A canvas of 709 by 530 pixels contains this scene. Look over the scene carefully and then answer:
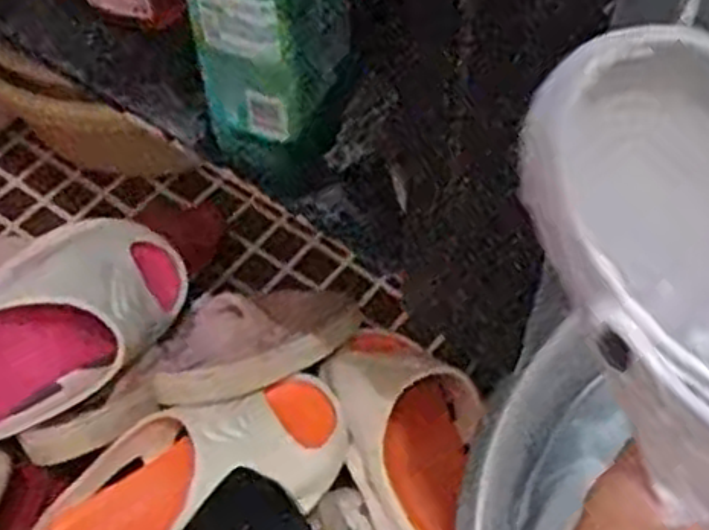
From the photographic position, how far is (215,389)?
77.8cm

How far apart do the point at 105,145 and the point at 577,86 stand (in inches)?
32.14

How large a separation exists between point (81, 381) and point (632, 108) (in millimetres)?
589

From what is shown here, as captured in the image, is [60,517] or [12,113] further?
[12,113]

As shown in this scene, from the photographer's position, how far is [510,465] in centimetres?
72.2

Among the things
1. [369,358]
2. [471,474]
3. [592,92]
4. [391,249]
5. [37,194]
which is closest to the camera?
[592,92]

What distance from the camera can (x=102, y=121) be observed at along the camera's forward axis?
3.386 ft

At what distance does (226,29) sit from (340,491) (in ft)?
1.405

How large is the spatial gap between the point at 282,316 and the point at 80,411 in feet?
0.663

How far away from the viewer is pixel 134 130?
1.045 metres

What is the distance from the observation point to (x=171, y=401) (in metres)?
0.770

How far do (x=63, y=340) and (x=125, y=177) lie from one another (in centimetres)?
34.7

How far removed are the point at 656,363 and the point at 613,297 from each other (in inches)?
0.96

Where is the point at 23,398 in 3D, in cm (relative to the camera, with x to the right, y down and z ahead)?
(-25.7, 10.5, 77.6)

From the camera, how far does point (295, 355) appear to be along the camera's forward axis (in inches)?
32.69

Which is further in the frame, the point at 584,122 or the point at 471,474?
the point at 471,474

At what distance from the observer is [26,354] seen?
0.766 meters

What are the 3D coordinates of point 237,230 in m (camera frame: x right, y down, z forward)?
(-0.123, -0.035, 1.048)

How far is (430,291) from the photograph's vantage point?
100.3 cm

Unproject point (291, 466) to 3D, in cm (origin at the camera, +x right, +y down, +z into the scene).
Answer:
(-4.9, 16.0, 76.7)

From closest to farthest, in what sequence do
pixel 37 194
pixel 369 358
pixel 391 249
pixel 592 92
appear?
pixel 592 92
pixel 369 358
pixel 391 249
pixel 37 194

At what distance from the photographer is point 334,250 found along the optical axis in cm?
103.1

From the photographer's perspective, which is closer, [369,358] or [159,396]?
[159,396]
